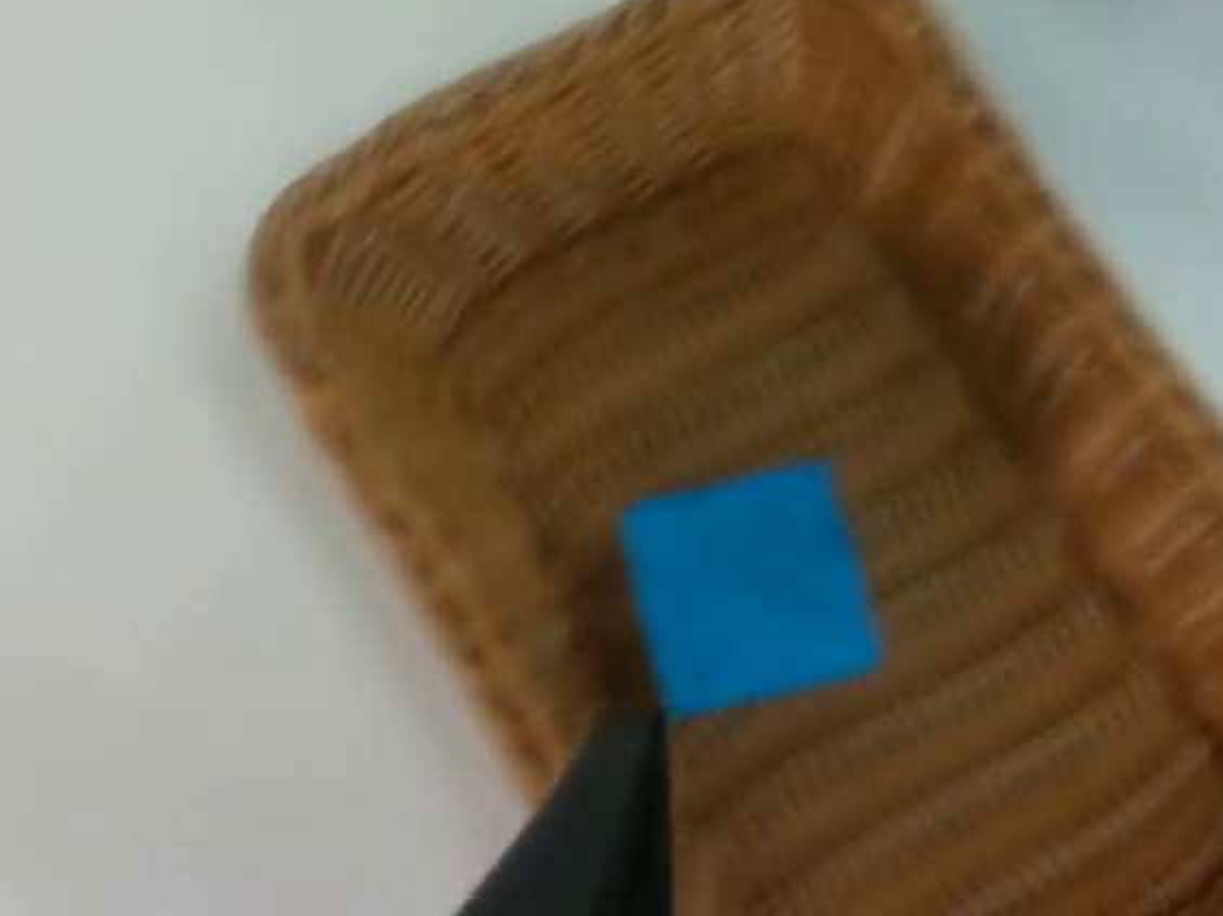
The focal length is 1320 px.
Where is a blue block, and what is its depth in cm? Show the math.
Position in the image: (752, 603)
Endpoints: (640, 614), (859, 562)
Span in pixels = √((859 - 640)² + (614 - 562)²) = 225 px
Real span ≈ 5.2 cm
Depth = focal length · real span / span in pixels = 1320 · 5.2 / 225 = 30.5 cm
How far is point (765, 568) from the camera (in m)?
0.31
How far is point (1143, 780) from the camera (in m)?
0.34
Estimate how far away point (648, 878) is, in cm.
9.2
